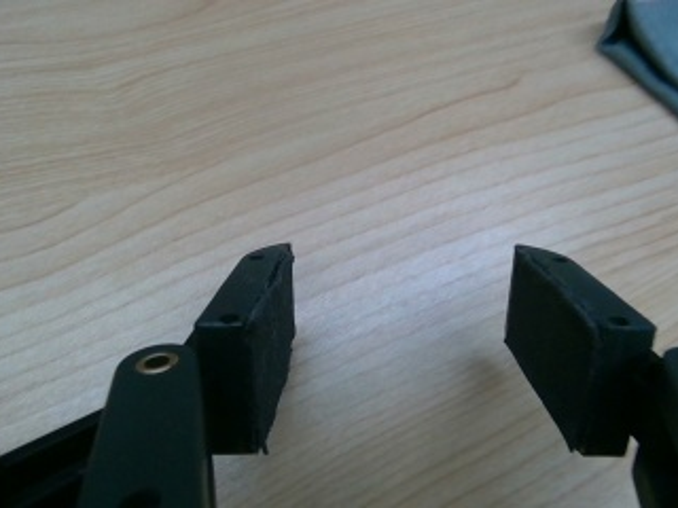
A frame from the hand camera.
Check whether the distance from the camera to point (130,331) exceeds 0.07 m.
yes

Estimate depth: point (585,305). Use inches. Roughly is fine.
3 in

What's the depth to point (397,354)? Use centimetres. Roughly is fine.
11 cm

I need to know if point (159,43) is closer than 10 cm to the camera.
no

